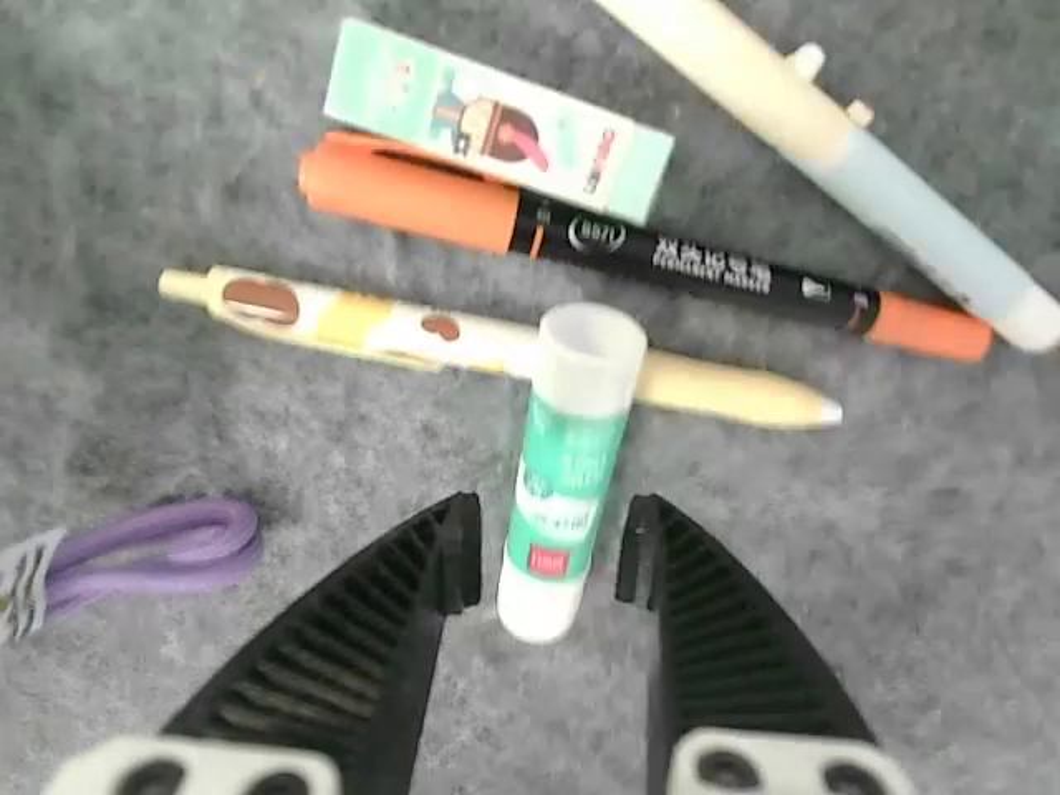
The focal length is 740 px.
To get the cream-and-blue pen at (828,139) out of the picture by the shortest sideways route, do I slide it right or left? Right.
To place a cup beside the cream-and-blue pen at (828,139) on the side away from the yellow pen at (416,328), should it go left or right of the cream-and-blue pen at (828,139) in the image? Right.
